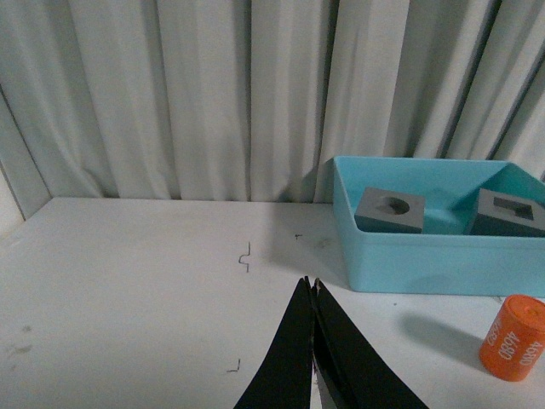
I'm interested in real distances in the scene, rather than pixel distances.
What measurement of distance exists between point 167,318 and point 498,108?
594 mm

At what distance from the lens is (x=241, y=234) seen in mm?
567

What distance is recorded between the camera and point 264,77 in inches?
20.32

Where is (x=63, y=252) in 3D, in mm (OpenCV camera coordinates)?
(-324, 67, 523)

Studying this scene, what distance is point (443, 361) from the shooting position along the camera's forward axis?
1.217ft

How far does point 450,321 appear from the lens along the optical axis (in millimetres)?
419

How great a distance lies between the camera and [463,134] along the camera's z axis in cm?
57.7

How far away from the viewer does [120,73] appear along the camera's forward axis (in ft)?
1.691

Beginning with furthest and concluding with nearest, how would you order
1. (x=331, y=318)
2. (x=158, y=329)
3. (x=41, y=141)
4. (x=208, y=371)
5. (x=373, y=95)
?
(x=41, y=141) > (x=373, y=95) > (x=158, y=329) > (x=208, y=371) > (x=331, y=318)

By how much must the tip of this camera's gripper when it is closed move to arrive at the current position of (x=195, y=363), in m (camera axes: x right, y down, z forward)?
(-0.092, 0.145, 0.265)

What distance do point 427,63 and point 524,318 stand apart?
0.394 metres

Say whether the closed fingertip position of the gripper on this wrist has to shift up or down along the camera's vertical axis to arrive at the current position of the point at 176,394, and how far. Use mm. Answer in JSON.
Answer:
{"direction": "down", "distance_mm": 164}

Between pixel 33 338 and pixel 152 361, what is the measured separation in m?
0.150

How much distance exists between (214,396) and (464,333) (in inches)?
11.74

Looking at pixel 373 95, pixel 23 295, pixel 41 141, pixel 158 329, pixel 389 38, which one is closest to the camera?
pixel 158 329

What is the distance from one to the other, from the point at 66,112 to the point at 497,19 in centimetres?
68.3

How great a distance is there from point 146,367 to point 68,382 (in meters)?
0.076

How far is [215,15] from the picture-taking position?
47.6 centimetres

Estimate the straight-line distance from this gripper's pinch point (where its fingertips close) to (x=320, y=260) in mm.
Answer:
421

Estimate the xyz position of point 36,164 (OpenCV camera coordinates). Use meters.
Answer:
(-0.431, -0.082, 0.614)

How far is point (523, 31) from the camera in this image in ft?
1.582

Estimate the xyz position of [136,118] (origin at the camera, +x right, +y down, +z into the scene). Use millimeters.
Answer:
(-223, -151, 556)

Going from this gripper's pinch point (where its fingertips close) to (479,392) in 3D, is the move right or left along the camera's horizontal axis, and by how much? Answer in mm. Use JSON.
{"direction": "right", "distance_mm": 201}

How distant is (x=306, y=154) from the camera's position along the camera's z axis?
0.595 metres

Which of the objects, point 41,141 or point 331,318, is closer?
point 331,318

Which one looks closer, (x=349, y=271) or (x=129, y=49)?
(x=349, y=271)

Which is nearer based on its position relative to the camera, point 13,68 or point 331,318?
point 331,318
